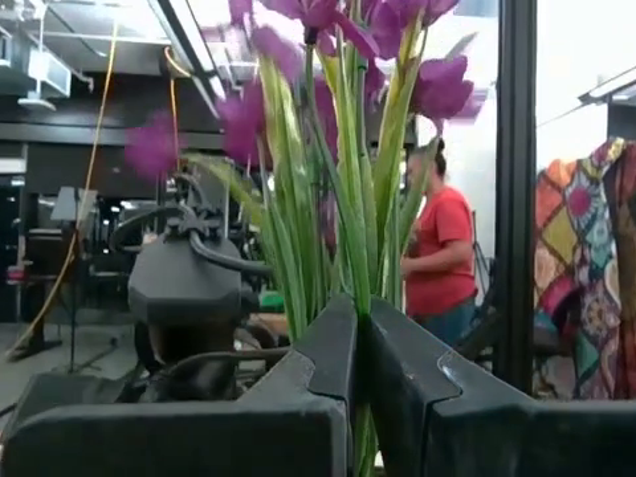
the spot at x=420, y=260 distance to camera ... 199 cm.
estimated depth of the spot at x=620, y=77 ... 312 cm.
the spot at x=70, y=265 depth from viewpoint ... 362 cm.
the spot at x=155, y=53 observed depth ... 401 cm.
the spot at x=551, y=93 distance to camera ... 359 cm.
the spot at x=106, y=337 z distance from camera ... 436 cm.
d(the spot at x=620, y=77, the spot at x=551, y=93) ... 54 cm.
